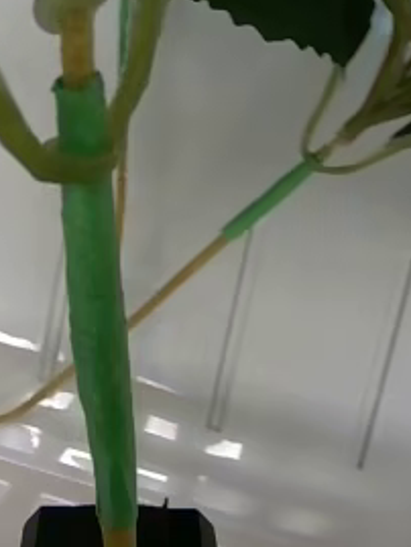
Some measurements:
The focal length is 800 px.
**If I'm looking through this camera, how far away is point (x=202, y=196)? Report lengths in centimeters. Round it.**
approx. 26 cm

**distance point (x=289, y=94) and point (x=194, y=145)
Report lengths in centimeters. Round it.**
approx. 3 cm

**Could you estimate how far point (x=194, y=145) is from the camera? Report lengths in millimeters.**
approx. 255 mm

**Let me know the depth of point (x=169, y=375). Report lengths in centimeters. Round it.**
approx. 28 cm

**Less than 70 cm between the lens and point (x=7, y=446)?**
yes

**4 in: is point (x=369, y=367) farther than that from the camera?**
yes

